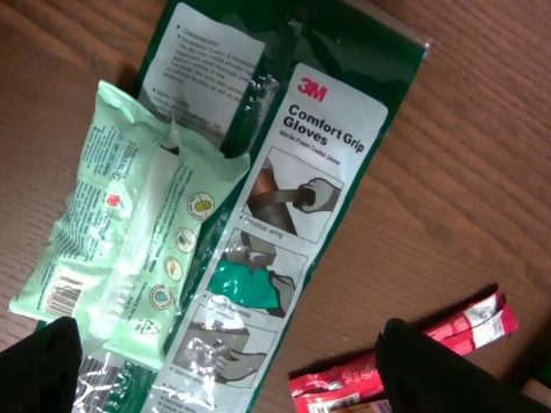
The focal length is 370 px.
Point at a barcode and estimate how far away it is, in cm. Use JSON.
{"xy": [61, 299], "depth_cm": 18.4}
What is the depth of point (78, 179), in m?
0.18
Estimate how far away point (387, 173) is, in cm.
22.5
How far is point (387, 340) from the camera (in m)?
0.09
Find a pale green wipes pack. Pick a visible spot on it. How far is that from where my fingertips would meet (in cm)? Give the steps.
Where the fingertips would meet: at (223, 339), depth ≈ 9.5 cm
Pale green wipes pack: at (156, 181), depth ≈ 17.3 cm
Ahead = object depth - fingertip depth = 17.3 - 9.5 = 7.8 cm
Right of the fingertips ≈ -3.2 cm
Down from the fingertips ≈ -4.6 cm
Distance = √(ahead² + right² + down²) = √(7.8² + (-3.2)² + (-4.6)²) = 9.6 cm
